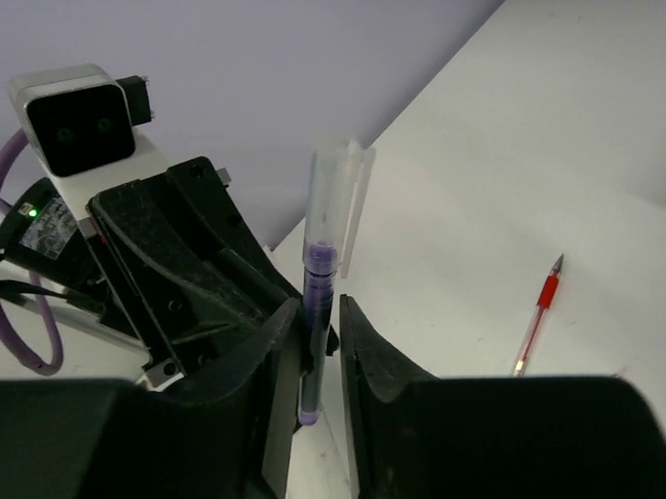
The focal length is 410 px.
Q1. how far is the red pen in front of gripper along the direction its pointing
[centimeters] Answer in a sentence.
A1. In the pointing direction, the distance still to close between the jaws and the red pen is 12.8 cm.

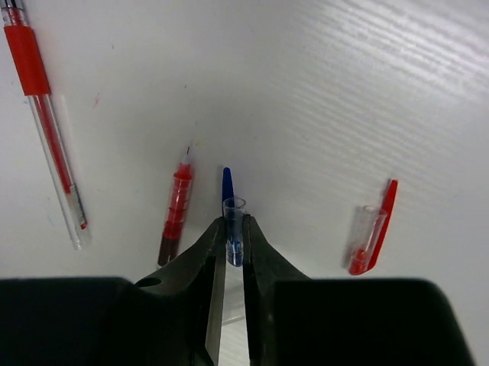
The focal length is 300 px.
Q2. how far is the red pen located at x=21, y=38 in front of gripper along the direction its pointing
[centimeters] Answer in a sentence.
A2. In the pointing direction, the distance still to close between the jaws and the red pen located at x=21, y=38 is 5.4 cm.

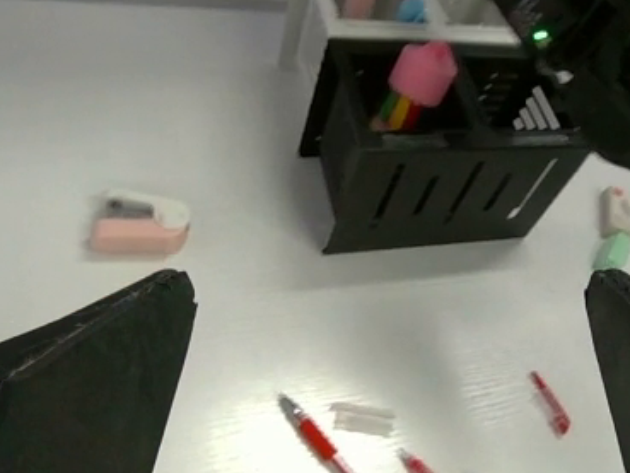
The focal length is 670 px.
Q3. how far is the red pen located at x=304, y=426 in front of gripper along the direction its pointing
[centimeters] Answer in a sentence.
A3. In the pointing direction, the distance still to close between the jaws and the red pen located at x=304, y=426 is 8.3 cm.

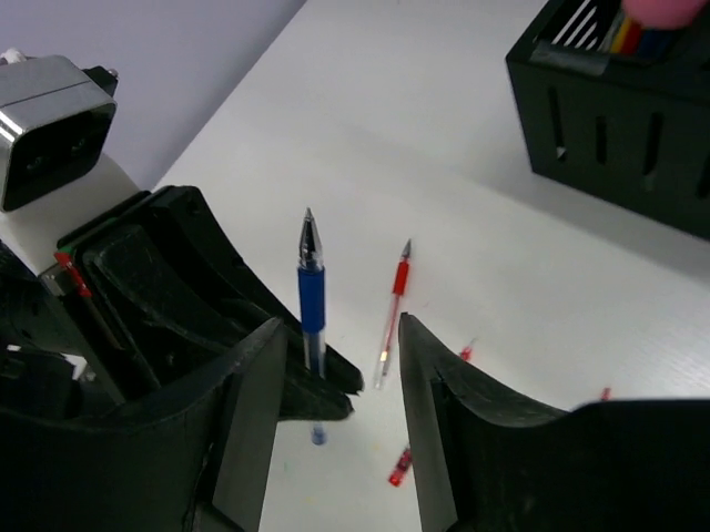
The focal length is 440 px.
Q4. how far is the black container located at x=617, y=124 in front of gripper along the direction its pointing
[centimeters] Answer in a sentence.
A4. In the pointing direction, the distance still to close between the jaws and the black container is 14.7 cm.

